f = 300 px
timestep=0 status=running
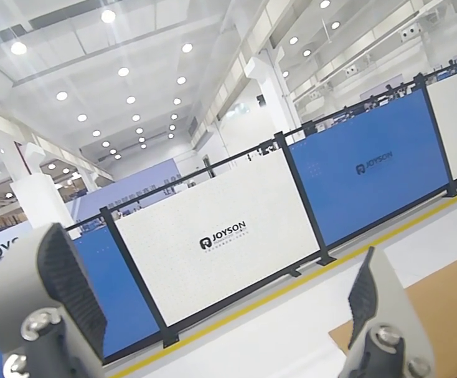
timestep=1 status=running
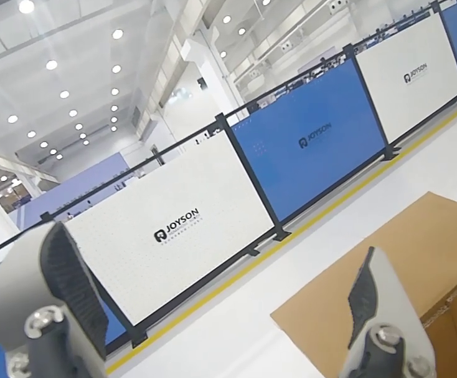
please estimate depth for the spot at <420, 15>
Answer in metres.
3.33 m
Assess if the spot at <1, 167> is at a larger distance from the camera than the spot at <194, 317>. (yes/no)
yes
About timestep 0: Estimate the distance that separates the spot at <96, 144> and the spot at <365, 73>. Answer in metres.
11.61 m
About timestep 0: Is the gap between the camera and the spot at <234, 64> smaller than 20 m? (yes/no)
yes
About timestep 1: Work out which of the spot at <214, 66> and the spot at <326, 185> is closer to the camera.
the spot at <326, 185>
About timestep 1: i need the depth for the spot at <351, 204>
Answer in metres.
2.55 m
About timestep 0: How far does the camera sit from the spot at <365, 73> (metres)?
13.12 m
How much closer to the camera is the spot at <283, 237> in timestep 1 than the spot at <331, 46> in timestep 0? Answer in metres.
10.02 m
